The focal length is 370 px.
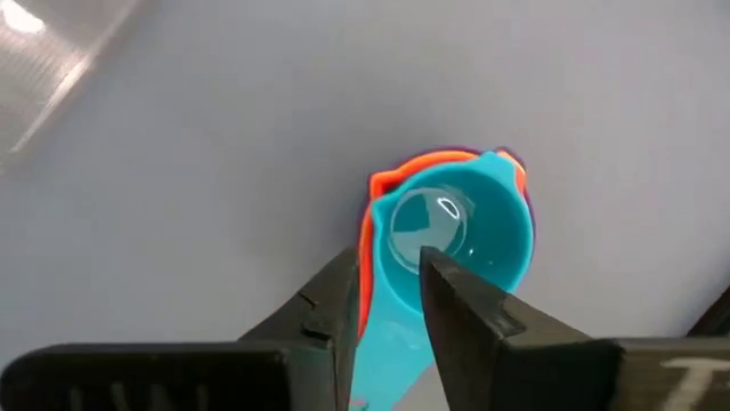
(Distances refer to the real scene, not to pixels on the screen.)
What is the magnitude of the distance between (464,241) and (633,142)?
13.6 centimetres

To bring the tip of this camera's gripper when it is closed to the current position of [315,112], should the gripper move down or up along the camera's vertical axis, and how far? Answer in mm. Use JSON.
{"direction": "up", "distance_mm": 72}

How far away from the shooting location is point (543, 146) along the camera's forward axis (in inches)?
9.10

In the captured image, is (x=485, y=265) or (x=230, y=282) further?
(x=230, y=282)

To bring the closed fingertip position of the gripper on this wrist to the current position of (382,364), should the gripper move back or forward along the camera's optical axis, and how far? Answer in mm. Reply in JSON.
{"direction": "forward", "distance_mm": 59}

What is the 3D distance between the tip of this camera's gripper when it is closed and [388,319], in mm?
60

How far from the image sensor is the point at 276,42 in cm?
21.4

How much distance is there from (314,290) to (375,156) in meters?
0.155

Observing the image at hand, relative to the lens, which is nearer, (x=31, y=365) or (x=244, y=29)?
(x=31, y=365)

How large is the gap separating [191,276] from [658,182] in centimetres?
30.1

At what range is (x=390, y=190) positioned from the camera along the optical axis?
16.7 cm

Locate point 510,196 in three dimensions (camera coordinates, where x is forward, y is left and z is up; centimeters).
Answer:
(16.5, -6.6, 0.3)

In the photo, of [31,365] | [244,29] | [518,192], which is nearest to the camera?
[31,365]

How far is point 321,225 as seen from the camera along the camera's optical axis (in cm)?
22.6

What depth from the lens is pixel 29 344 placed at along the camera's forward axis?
0.723 feet

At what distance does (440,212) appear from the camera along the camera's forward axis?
0.202 metres

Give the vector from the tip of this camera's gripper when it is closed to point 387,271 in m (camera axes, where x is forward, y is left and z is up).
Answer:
(0.052, 0.000, -0.011)

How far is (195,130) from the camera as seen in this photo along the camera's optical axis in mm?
215

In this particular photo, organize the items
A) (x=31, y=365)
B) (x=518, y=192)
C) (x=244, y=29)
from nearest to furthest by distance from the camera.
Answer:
(x=31, y=365) → (x=518, y=192) → (x=244, y=29)

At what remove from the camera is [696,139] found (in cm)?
23.7

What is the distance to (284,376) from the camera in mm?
36

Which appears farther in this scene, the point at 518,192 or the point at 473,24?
the point at 473,24

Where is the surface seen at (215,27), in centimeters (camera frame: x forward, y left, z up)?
(21.1, 8.4, 10.0)

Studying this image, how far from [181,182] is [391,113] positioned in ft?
0.426

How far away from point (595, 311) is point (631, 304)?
2.5 cm

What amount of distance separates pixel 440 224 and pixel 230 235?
0.123m

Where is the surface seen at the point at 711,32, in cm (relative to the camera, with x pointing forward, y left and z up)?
(23.1, -21.7, 10.6)
